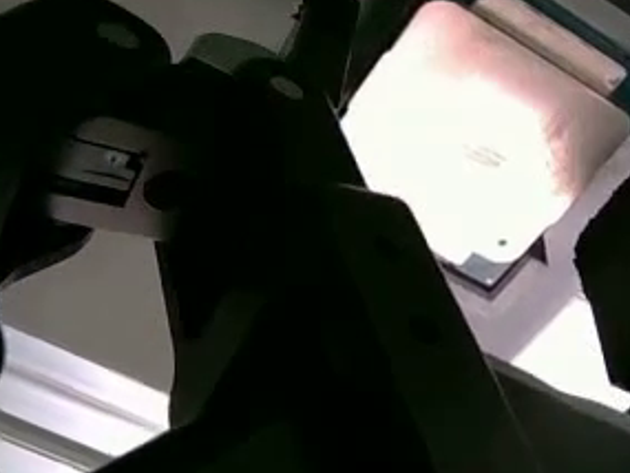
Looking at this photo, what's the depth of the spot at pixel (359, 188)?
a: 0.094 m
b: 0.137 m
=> a
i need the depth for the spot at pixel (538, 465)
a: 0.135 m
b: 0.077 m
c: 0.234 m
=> b
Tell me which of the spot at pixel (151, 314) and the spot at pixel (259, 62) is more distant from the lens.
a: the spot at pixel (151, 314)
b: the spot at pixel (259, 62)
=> a
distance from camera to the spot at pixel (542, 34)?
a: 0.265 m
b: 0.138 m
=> b
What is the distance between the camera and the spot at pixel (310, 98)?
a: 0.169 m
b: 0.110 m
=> b
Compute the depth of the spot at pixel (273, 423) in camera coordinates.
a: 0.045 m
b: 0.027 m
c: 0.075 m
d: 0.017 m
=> c
